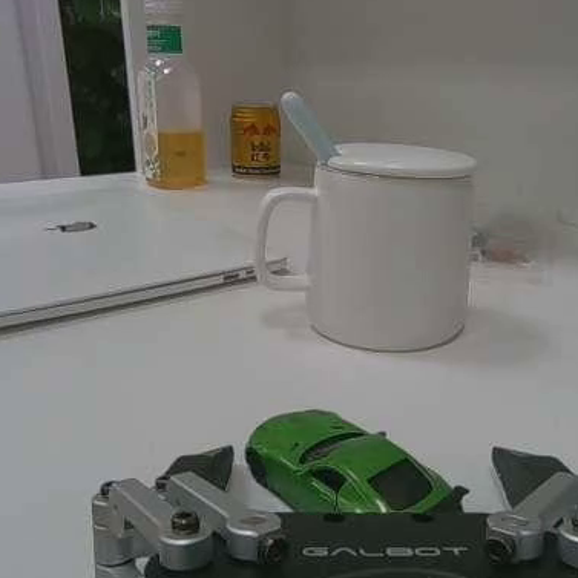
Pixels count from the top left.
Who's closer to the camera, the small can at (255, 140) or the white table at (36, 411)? white table
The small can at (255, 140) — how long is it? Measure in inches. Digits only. 3.4
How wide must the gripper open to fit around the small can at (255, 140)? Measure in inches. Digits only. 2.4
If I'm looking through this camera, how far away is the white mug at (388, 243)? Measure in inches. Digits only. 11.6
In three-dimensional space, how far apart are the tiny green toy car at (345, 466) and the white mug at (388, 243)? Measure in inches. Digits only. 5.5
